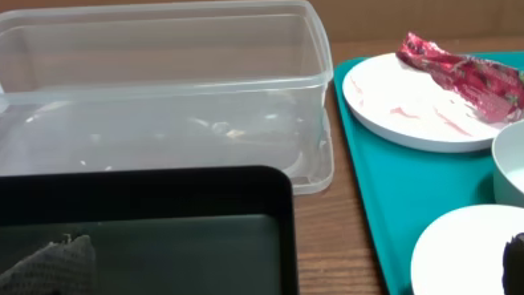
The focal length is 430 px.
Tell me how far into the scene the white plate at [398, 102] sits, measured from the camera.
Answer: 46.6 centimetres
